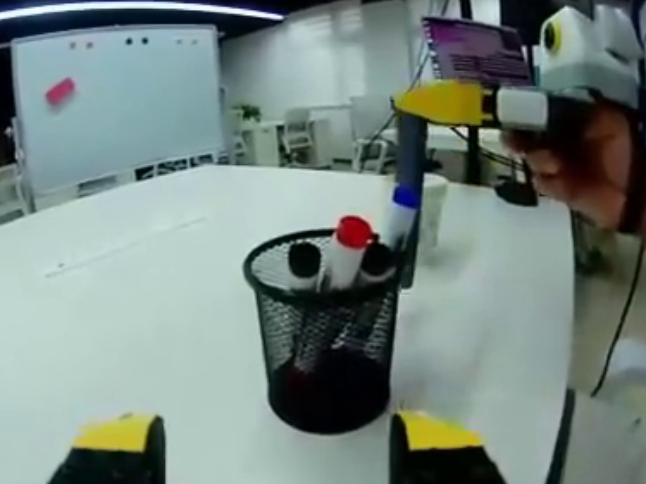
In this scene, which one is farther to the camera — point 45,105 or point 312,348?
point 45,105

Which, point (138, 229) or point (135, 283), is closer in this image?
point (135, 283)

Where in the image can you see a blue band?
[405,197]

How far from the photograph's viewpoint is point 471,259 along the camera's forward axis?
415 mm

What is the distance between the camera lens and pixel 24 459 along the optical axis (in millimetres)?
143

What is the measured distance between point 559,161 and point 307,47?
579.1cm

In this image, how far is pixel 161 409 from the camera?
0.687 ft

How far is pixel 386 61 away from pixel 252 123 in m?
2.061

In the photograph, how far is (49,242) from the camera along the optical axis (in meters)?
0.563

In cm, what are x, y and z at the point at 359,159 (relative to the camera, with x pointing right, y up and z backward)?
(29.2, 64.6, -279.6)

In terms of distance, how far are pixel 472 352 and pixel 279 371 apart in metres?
0.156

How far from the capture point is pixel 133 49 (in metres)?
1.136

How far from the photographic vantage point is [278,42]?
17.684 feet

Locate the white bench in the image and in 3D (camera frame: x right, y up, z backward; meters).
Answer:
[21,341], at (-0.305, -0.104, -0.266)

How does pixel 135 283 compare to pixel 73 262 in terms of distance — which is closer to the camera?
pixel 135 283

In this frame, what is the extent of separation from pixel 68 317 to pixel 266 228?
324 millimetres

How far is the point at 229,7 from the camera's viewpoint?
4.390 metres

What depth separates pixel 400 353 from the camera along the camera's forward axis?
26.4cm

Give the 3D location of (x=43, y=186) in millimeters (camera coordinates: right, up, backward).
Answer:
(-977, 201, -995)
